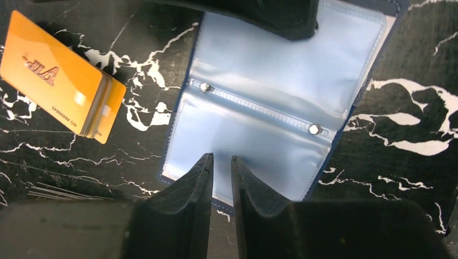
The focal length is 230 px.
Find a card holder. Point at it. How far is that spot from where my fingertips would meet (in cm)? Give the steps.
Where the fingertips would meet: at (221, 159), depth ≈ 14.9 cm
Card holder: at (282, 86), depth ≈ 14.0 cm
Forward = object depth − fingertip depth = 14.0 − 14.9 = -0.9 cm
Right of the fingertips ≈ 3.7 cm
Down from the fingertips ≈ -4.5 cm
Total distance = √(forward² + right² + down²) = √((-0.9)² + 3.7² + (-4.5)²) = 5.9 cm
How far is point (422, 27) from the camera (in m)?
0.12
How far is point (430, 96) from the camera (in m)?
0.12
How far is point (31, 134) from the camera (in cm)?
21.0
